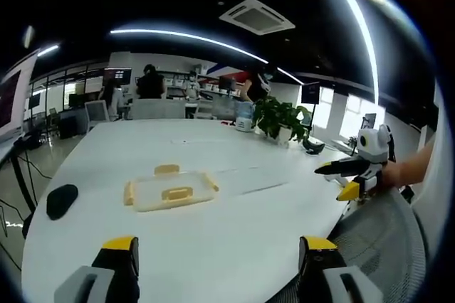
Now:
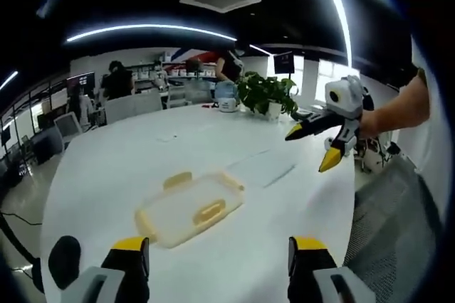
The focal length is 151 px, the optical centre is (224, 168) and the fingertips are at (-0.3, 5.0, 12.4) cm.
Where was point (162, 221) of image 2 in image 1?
[143, 194]
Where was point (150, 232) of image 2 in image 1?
[130, 196]
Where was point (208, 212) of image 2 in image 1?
[175, 193]
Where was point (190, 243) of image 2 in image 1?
[157, 213]
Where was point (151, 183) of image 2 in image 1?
[147, 168]
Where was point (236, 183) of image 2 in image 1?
[212, 183]
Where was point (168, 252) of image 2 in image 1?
[138, 214]
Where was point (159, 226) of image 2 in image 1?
[138, 196]
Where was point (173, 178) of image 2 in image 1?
[162, 166]
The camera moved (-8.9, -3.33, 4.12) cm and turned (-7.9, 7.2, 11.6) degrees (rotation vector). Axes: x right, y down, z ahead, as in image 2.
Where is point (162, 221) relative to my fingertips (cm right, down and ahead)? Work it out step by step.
Same point in image 1: (143, 194)
Lens distortion: too large to triangulate
Depth by eye ≈ 21.8 cm
Right of the camera ≈ -10.0 cm
Down from the camera ≈ 8.6 cm
From the fingertips = (right, down, depth) − fingertips = (-10.0, 8.6, 21.8) − (-0.3, 5.0, 12.4) = (-9.7, 3.6, 9.4) cm
Between the fingers? no
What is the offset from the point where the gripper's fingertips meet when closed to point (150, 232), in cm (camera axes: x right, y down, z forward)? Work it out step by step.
Same point in image 1: (130, 196)
Lens distortion: too large to triangulate
Depth by eye ≈ 18.9 cm
Right of the camera ≈ -11.0 cm
Down from the camera ≈ 9.4 cm
From the fingertips = (right, down, depth) − fingertips = (-11.0, 9.4, 18.9) − (-0.3, 5.0, 12.4) = (-10.7, 4.4, 6.5) cm
Between the fingers? no
